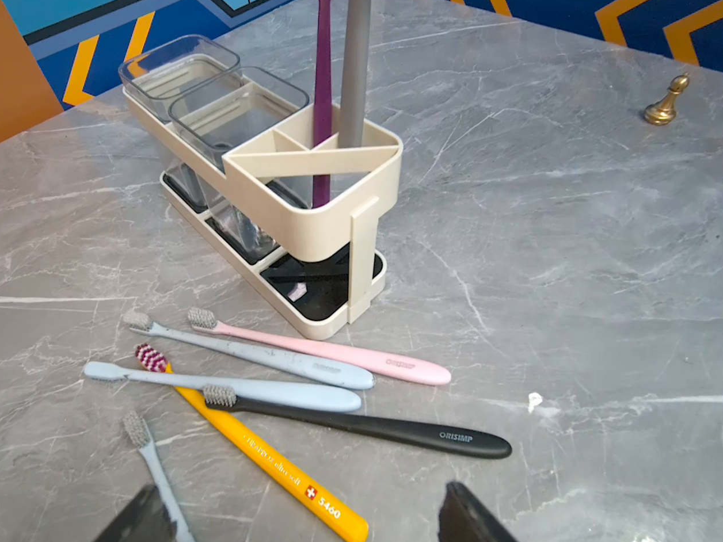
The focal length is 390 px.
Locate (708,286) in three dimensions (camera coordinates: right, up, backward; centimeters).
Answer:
(24.3, -1.2, -31.6)

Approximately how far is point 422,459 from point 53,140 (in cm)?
49.7

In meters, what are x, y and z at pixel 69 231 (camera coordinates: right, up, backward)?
(-0.272, 0.035, -0.327)

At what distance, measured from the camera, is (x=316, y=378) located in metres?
0.251

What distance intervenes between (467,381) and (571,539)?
88 millimetres

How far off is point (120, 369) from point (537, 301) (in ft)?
0.971

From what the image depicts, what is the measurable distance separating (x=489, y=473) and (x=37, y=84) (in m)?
0.601

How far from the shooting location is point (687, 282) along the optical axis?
0.318 metres

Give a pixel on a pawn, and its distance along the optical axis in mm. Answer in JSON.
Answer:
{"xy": [663, 104], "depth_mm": 429}

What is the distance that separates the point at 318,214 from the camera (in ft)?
0.634

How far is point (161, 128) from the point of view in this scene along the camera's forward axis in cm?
25.6

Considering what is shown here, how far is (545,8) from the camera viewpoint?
634mm

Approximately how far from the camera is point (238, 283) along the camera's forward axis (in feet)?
0.982

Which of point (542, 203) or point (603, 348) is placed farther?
point (542, 203)

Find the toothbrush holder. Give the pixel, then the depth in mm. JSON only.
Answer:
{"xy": [361, 212], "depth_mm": 209}

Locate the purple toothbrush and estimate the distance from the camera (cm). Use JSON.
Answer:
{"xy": [323, 66], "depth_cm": 22.7}

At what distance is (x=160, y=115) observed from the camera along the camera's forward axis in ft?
0.844

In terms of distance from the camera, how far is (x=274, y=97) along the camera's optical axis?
278mm

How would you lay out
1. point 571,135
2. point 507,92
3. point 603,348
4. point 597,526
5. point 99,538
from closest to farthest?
point 99,538 → point 597,526 → point 603,348 → point 571,135 → point 507,92

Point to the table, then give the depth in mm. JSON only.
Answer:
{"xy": [601, 245], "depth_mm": 336}

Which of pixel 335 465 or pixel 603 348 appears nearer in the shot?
pixel 335 465
